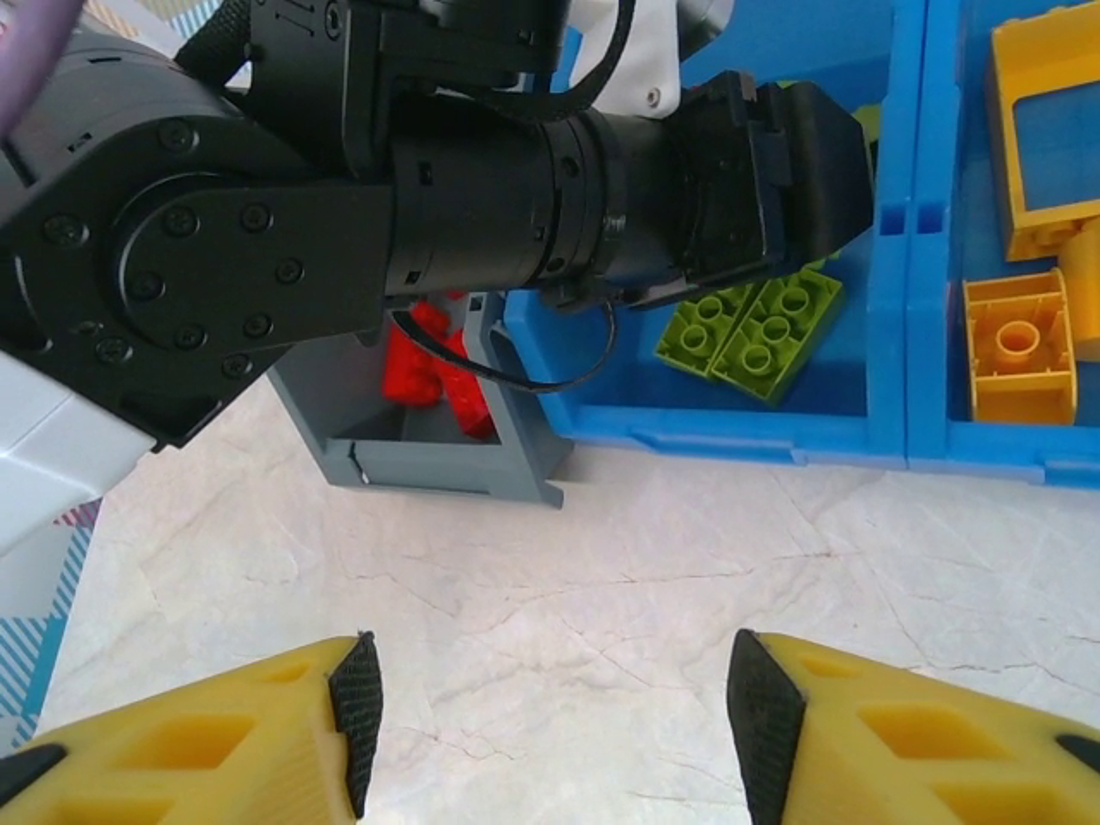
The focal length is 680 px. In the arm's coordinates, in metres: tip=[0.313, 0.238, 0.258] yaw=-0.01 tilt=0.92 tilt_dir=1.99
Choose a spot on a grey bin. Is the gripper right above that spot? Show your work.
Grey bin: pixel (368, 442)
Where the gripper would land: (820, 659)
Error right in the image ≈ -0.219 m
Error up in the image ≈ 0.119 m
Image right, in the arm's axes = (cos(yaw), sin(yaw)) = (cos(-0.01), sin(-0.01)) = (1.000, -0.010)
Image up, in the arm's axes = (-sin(yaw), cos(yaw)) = (0.010, 1.000)
Move = error right · image right + error up · image up = -0.219 · (1.000, -0.010) + 0.119 · (0.010, 1.000) = (-0.218, 0.121) m
Target = tip + move = (0.313, 0.238) + (-0.218, 0.121) = (0.095, 0.359) m
Distance to move = √((-0.218)² + 0.121²) = 0.249 m
Lined up (within 0.02 m)? 0.249 ≥ 0.02, so no
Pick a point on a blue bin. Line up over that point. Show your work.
Blue bin: pixel (796, 38)
Where the gripper would land: (820, 659)
Error right in the image ≈ 0.036 m (as if seen from straight overhead; perspective puts the point's pixel left of the landing spot)
Error up in the image ≈ 0.303 m
Image right, in the arm's axes = (cos(yaw), sin(yaw)) = (cos(-0.01), sin(-0.01)) = (1.000, -0.010)
Image up, in the arm's axes = (-sin(yaw), cos(yaw)) = (0.010, 1.000)
Move = error right · image right + error up · image up = 0.036 · (1.000, -0.010) + 0.303 · (0.010, 1.000) = (0.039, 0.303) m
Target = tip + move = (0.313, 0.238) + (0.039, 0.303) = (0.352, 0.541) m
Distance to move = √(0.039² + 0.303²) = 0.305 m
Lined up to begin with (within 0.02 m)? 0.305 ≥ 0.02, so no
